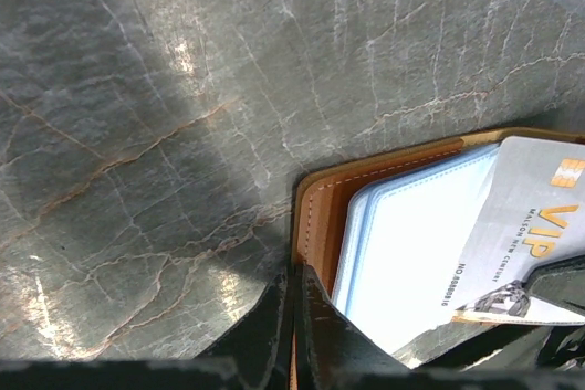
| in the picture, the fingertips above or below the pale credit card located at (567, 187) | below |
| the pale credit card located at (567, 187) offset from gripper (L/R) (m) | right: 0.09 |
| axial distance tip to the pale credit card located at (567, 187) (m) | 0.03 |
